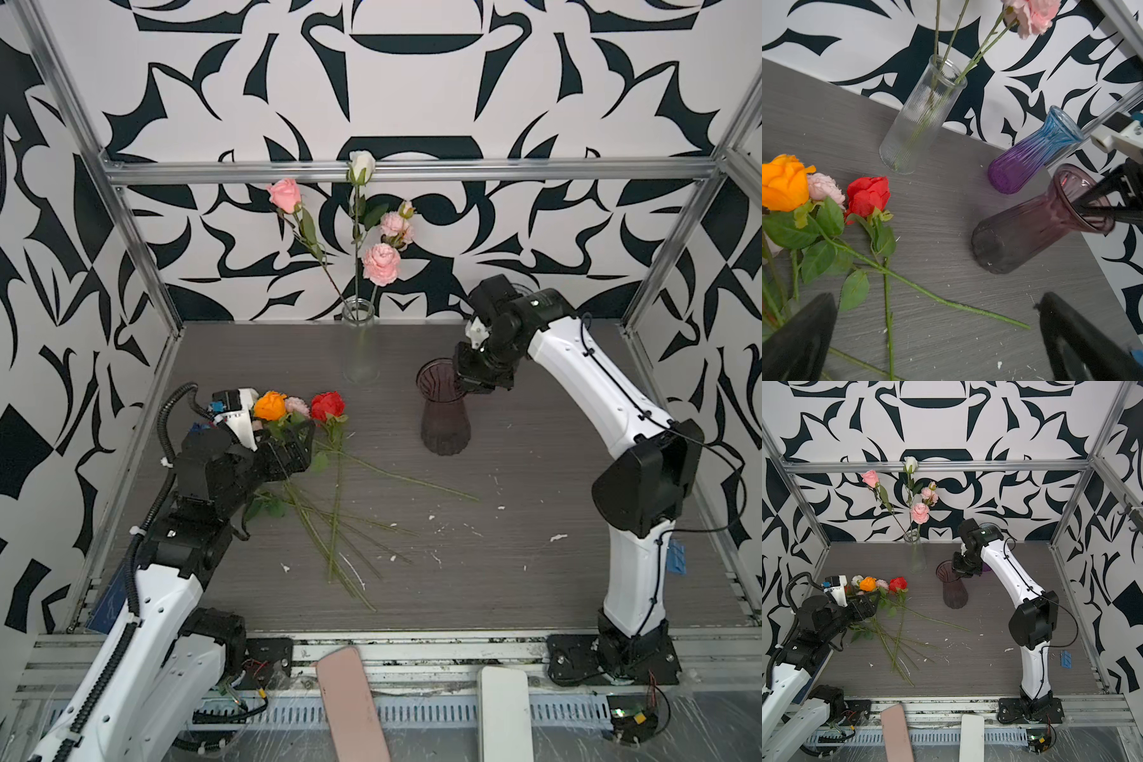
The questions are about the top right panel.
<question>Ignoring left-right and up-down, how far ahead of the fingers along the tool axis is the plum vase at (1018, 233) (mm)? Reply in plain English.</question>
<answer>Looking down the gripper's axis, the fingertips are behind the plum vase at (1018, 233) by 219 mm.</answer>
<question>Which side of the fingers is the plum vase at (1018, 233) on, and how far over (mm)? Reply in plain English.</question>
<answer>Taken left-right from the claw, the plum vase at (1018, 233) is located 141 mm to the right.</answer>
